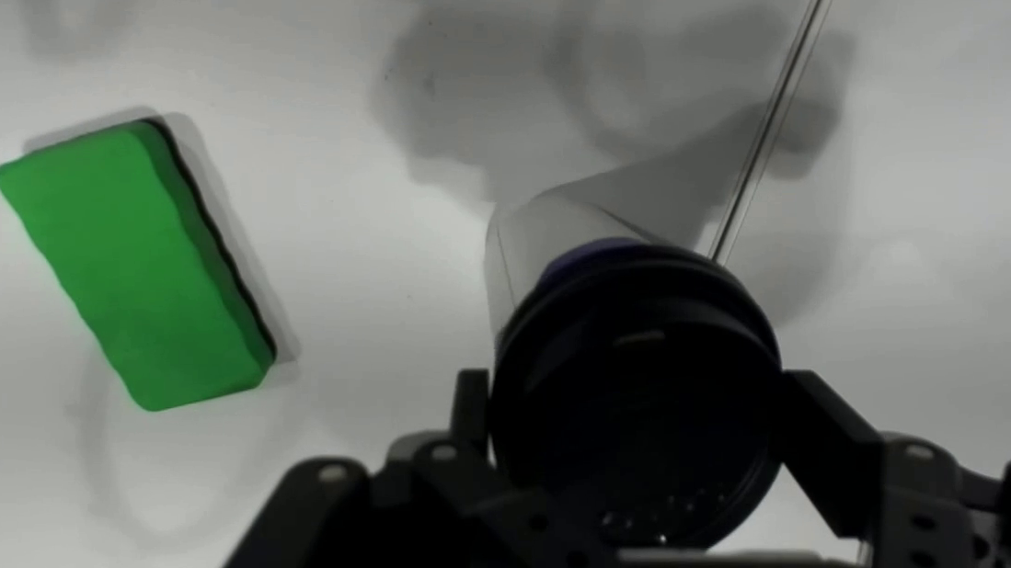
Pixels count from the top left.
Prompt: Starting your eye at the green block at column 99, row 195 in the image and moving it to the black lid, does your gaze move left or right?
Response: Right

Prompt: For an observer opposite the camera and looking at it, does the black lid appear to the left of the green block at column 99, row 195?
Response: Yes

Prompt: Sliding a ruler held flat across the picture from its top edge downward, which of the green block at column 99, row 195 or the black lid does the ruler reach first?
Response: The green block

